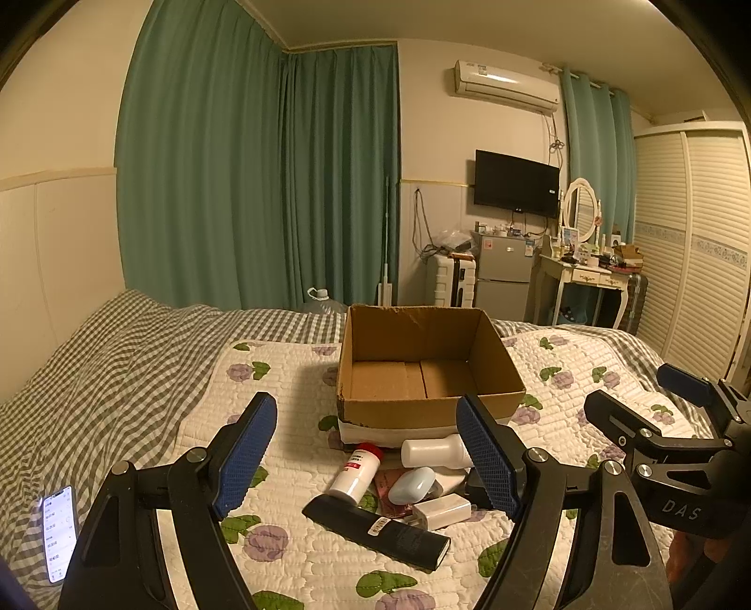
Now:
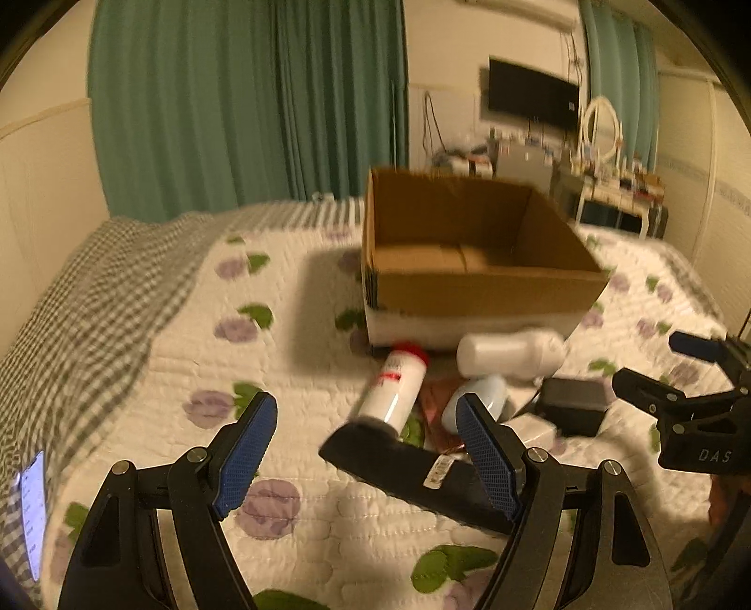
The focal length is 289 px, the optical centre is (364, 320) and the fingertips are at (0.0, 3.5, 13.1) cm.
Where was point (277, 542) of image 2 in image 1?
[271, 564]
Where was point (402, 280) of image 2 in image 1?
[361, 406]
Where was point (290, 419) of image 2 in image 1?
[283, 488]
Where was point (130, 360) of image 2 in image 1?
[160, 433]
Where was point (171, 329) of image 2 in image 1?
[193, 415]
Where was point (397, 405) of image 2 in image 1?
[356, 484]
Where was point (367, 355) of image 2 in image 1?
[340, 449]
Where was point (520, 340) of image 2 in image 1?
[446, 443]
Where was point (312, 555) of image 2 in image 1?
[294, 572]
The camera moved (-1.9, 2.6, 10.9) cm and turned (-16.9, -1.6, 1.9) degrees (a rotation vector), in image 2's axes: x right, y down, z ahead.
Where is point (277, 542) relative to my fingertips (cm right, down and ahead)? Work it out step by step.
Same point in image 1: (271, 564)
Lens distortion: too large to triangulate
Depth: about 12.7 cm
Right of the camera: about -5.1 cm
Down from the camera: about 13.1 cm
From the fingertips = (right, down, depth) - fingertips = (-5.1, 13.1, 12.7) - (0.0, 3.5, 13.1) = (-5.1, 9.6, -0.4) cm
Is that point where the fingertips would close? no
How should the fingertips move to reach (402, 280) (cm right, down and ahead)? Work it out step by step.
Same point in image 1: (361, 406)
Lens distortion: too large to triangulate
Depth: about 18.1 cm
Right of the camera = (x - centre x) * depth / focal length = (402 - 364) * 18.1 / 289 = 2.4 cm
Down from the camera = (y - centre y) * depth / focal length = (280 - 320) * 18.1 / 289 = -2.5 cm
From the fingertips = (right, down, depth) - fingertips = (2.4, -2.5, 18.1) - (0.0, 3.5, 13.1) = (2.4, -6.0, 5.0) cm
Is that point where the fingertips would close? no
